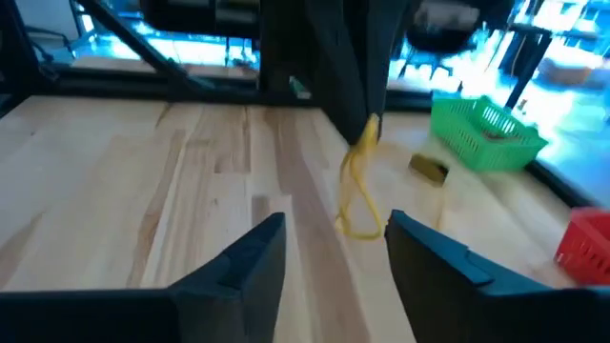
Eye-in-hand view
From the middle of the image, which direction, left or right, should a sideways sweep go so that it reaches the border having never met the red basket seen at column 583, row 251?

left

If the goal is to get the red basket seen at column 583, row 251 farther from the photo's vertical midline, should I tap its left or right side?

left

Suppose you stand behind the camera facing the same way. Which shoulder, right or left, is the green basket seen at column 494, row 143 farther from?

left

